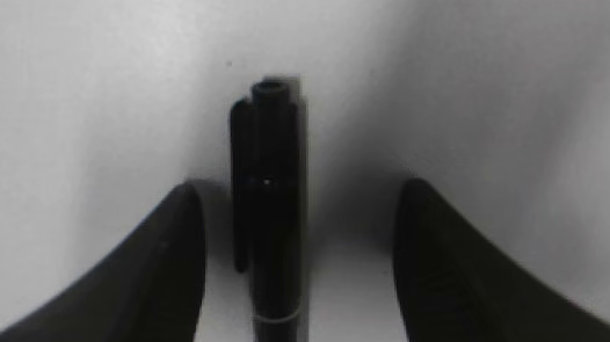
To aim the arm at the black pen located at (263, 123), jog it 7 mm left and 29 mm up.
